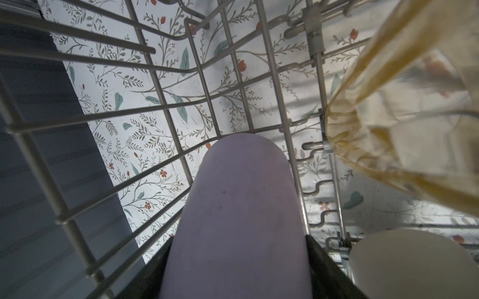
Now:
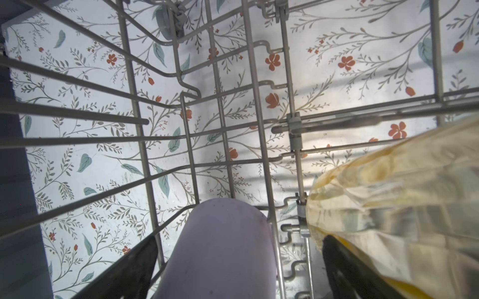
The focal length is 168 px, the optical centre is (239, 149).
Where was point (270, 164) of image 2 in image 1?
[281, 72]
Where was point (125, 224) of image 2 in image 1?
[158, 151]
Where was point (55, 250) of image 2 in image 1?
[115, 176]
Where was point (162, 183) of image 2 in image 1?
[180, 110]
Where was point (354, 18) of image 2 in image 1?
out of view
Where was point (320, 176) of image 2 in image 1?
[341, 75]
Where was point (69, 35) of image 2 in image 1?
out of view
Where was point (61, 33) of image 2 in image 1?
out of view
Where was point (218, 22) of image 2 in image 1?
out of view
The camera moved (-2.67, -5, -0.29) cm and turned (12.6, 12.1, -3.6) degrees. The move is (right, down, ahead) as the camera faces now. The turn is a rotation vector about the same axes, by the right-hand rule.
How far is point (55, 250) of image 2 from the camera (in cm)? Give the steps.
Same point in image 1: (115, 176)
Lens distortion: small, but non-square pixels can throw off triangulation
Estimated depth ~ 26.5 cm
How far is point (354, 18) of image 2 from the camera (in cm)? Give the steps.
Same point in image 1: out of view, so can't triangulate
Estimated depth ~ 16.6 cm
